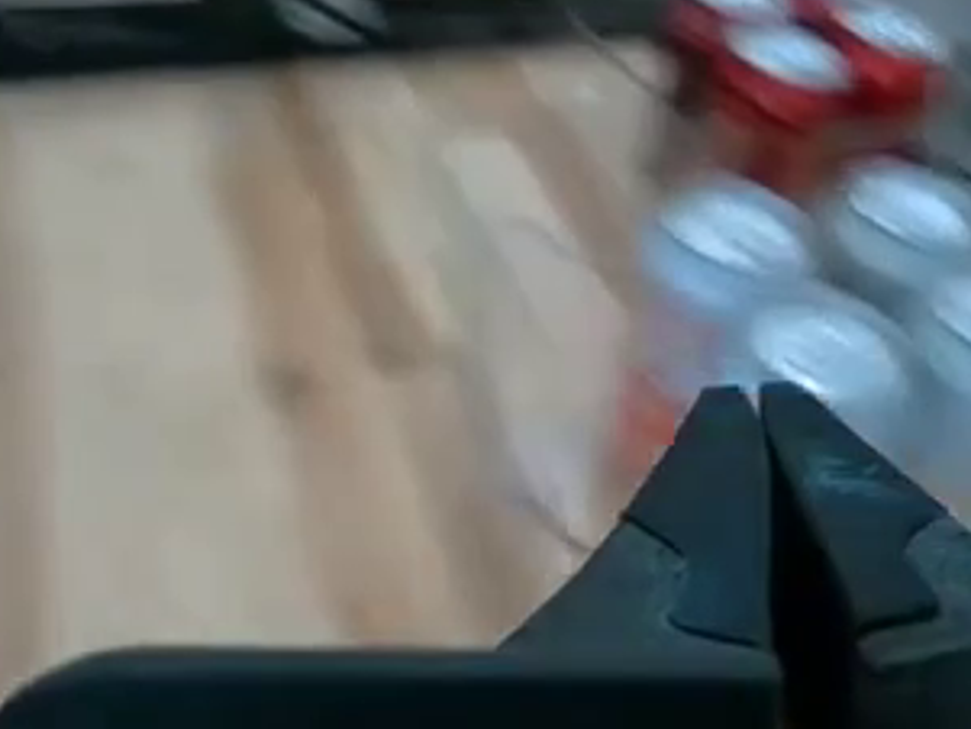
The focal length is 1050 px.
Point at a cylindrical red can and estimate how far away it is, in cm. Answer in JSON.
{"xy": [785, 72], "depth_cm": 50.3}
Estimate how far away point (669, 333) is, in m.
0.39
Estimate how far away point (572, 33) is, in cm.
75.9
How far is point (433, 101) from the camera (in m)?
0.68
